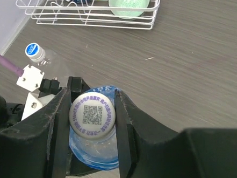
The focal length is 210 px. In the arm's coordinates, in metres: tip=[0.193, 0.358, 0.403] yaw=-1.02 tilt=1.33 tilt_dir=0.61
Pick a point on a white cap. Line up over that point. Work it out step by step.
White cap: at (92, 113)
Spot straight below the gripper: (93, 96)
Error right in the image ~ 0.002 m
Error up in the image ~ -0.015 m
Image right, in the arm's axes = (cos(yaw), sin(yaw)) = (cos(-1.02), sin(-1.02)) = (0.523, -0.852)
Image up, in the arm's axes = (-sin(yaw), cos(yaw)) = (0.852, 0.523)
Move = error right * image right + error up * image up = 0.002 * (0.523, -0.852) + (-0.015) * (0.852, 0.523) = (-0.012, -0.010) m
Target = tip + move = (0.193, 0.358) + (-0.012, -0.010) = (0.181, 0.348) m
Length of the move = sqrt((-0.012)**2 + (-0.010)**2) = 0.016 m
Lined up before the move (within 0.02 m)? 0.016 < 0.02, so yes
